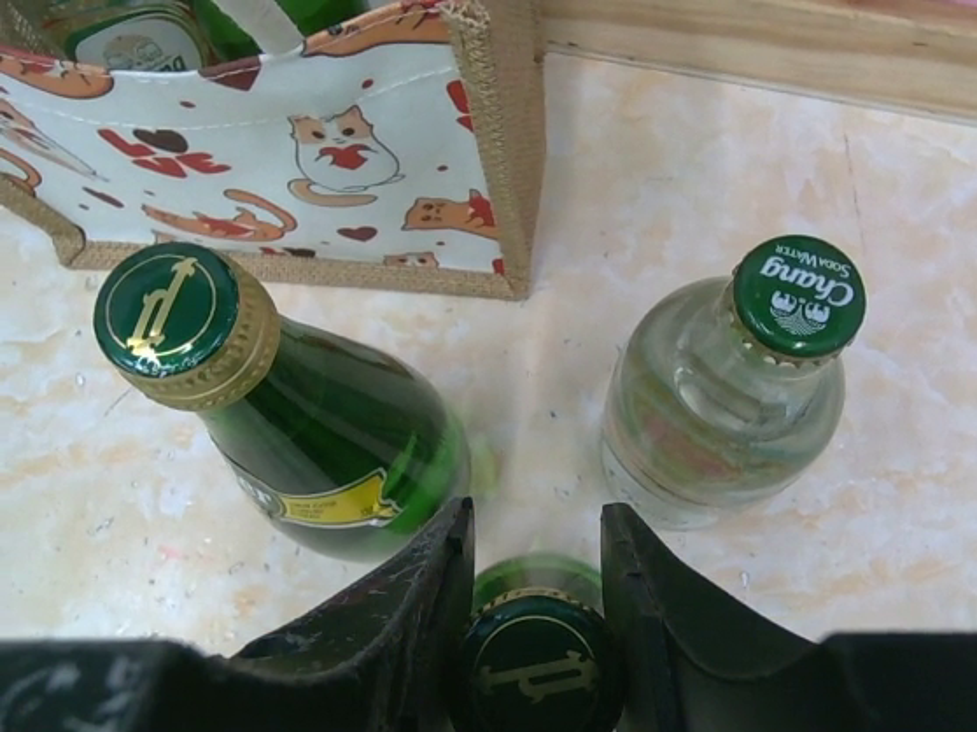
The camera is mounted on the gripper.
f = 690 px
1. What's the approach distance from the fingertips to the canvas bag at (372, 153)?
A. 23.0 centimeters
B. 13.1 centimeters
B
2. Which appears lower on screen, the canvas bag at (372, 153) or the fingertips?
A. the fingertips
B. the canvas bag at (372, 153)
A
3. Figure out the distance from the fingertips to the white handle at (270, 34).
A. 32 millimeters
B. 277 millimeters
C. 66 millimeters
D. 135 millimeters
D
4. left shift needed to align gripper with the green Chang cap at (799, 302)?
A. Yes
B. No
B
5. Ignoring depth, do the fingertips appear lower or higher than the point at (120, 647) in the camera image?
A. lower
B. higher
B
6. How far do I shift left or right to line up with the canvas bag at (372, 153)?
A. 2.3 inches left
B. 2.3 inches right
A
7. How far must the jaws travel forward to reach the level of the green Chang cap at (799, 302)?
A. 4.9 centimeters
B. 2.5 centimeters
B
